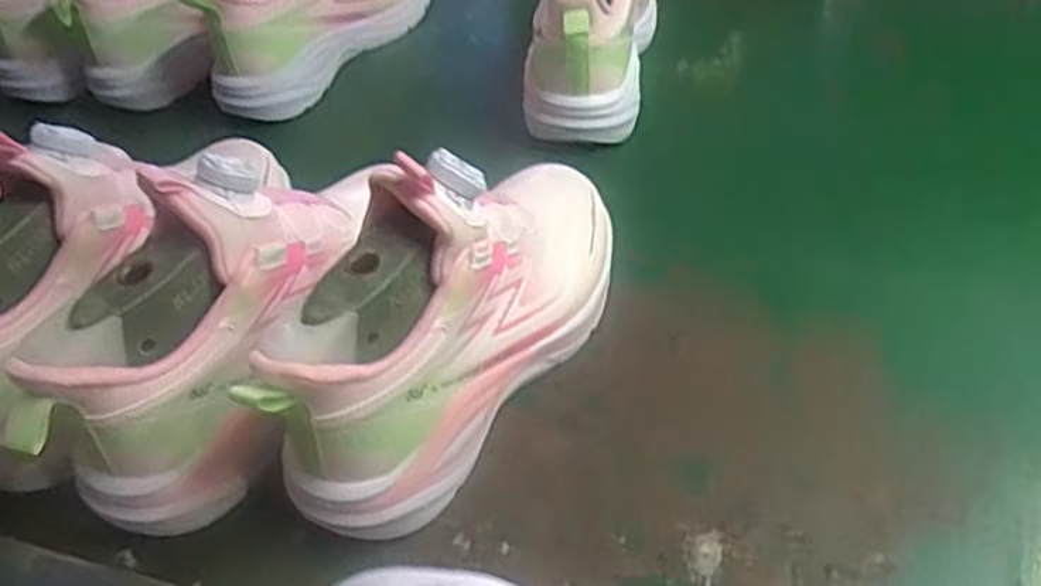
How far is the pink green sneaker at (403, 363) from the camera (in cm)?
42.2
